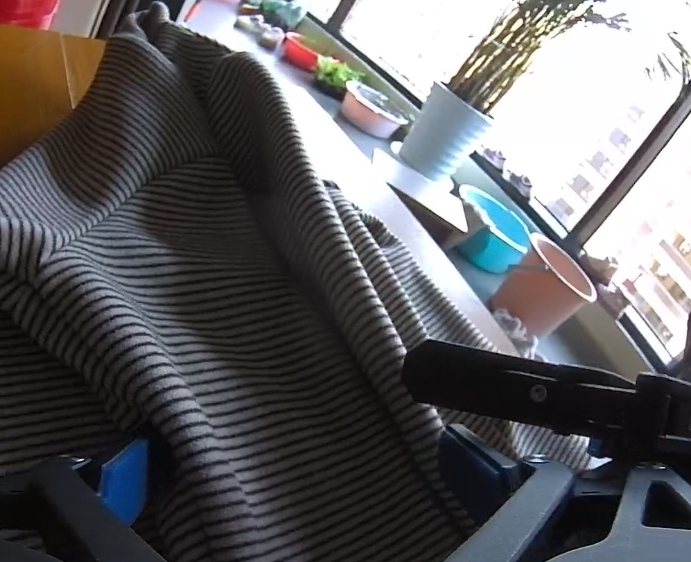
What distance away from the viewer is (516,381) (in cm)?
13.7

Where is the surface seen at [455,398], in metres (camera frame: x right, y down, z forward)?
(0.032, 0.033, 0.143)

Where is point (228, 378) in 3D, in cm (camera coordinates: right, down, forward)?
(-3.8, 3.2, 16.6)

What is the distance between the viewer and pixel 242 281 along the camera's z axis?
19.9cm

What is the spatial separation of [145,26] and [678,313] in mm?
2081

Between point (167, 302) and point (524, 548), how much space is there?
14.4 cm

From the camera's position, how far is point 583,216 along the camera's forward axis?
1.938 metres

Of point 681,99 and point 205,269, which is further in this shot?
point 681,99

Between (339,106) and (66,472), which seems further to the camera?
(339,106)

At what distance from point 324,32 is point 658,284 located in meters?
2.251

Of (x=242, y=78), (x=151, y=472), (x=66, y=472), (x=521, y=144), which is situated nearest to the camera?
(x=66, y=472)

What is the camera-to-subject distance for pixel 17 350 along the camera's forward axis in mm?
138

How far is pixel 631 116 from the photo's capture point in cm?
175.9

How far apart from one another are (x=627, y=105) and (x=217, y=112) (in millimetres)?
2034

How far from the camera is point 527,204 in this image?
2.049m

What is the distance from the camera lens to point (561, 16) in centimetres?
169.7

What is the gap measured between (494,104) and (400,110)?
0.618 metres

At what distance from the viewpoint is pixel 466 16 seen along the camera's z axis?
7.654ft

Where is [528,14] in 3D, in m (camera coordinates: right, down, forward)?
(0.734, -1.045, 1.759)

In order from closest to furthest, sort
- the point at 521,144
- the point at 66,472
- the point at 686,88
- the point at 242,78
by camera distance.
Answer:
the point at 66,472 < the point at 242,78 < the point at 686,88 < the point at 521,144

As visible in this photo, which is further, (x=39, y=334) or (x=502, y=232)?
(x=502, y=232)

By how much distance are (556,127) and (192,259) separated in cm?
214.5

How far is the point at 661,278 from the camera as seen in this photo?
1.778 metres
